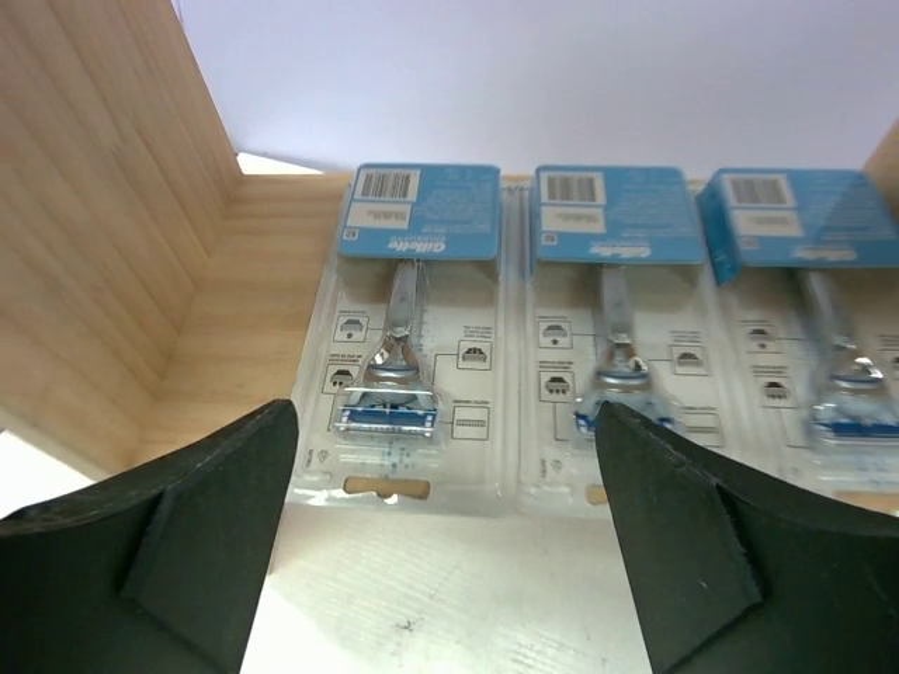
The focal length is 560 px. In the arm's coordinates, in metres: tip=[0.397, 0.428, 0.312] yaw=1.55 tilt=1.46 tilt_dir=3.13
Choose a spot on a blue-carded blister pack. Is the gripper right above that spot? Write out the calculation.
Blue-carded blister pack: pixel (408, 421)
Spot straight below the gripper: (452, 505)
Offset right in the image ≈ -0.019 m
Offset up in the image ≈ 0.034 m
Image right, in the arm's axes = (cos(yaw), sin(yaw)) = (cos(1.55), sin(1.55)) = (0.021, 1.000)
Image up, in the arm's axes = (-sin(yaw), cos(yaw)) = (-1.000, 0.021)
Move = offset right × image right + offset up × image up = -0.019 × (0.021, 1.000) + 0.034 × (-1.000, 0.021) = (-0.034, -0.018) m
Target = tip + move = (0.397, 0.428) + (-0.034, -0.018) = (0.363, 0.410) m
Length of the move = √((-0.034)² + (-0.018)²) = 0.038 m
Lined up (within 0.02 m)? 0.038 ≥ 0.02, so no
